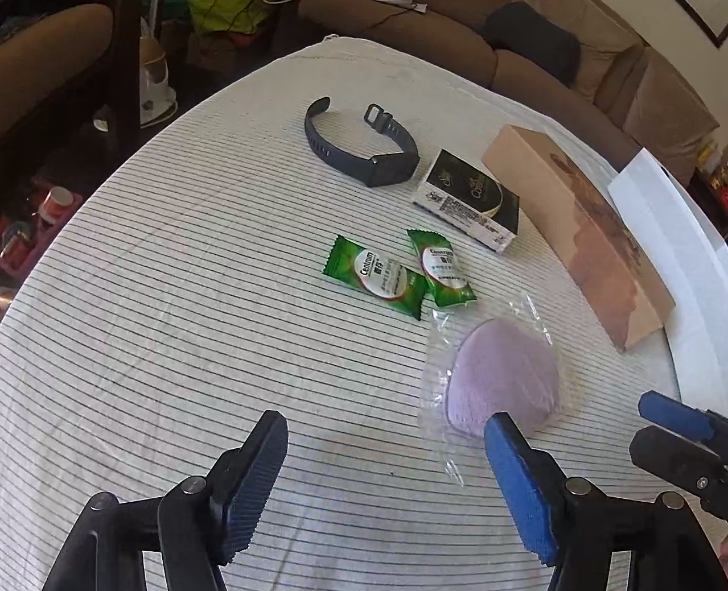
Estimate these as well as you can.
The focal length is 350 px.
1. Depth estimate for the small black-and-white box located at (471, 198), please. Give it in centimeters. A rough figure will do.
22 centimetres
2. How far away does the purple sponge located at (504, 375) sit from the point where this was shot, in centimeters? A rough figure will do.
16 centimetres
3. how far the spot at pixel (453, 240) from the brown sofa located at (451, 28)
Give it in centimeters. A rough figure will do.
103 centimetres
4. Any idea how far the black wristband located at (393, 169) is from the purple sponge located at (504, 375), in centimeters? A rough figure will do.
15 centimetres
5. What's the depth of the striped tablecloth located at (167, 285) in this frame, in centimeters? A rough figure will do.
15 centimetres
